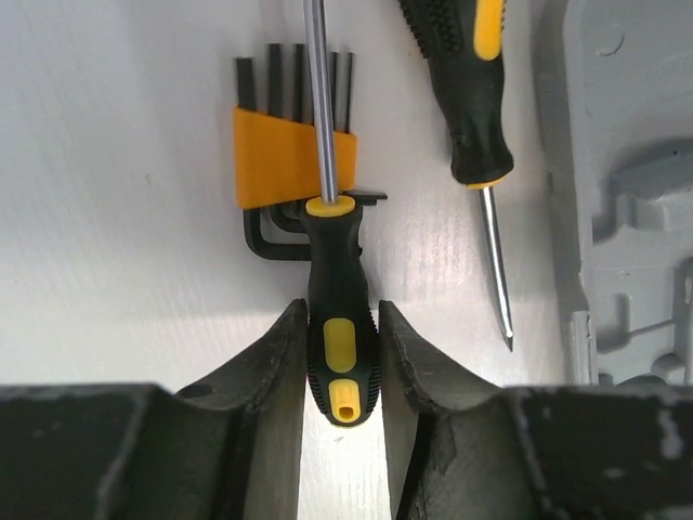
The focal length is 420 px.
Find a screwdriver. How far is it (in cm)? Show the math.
Position in the image: (342, 335)
Edge pixels: (301, 214), (361, 211)
Size in the image = √((361 − 301)² + (214 − 211)²) = 60 px
Physical size ≈ 1.8 cm
Distance from the camera = focal length × physical size / size in the image = 420 × 1.8 / 60 = 12.6 cm
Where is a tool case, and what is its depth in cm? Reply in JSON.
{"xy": [614, 60], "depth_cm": 12.1}
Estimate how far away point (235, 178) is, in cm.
12.6
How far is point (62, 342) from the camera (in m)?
0.152
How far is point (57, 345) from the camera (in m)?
0.152
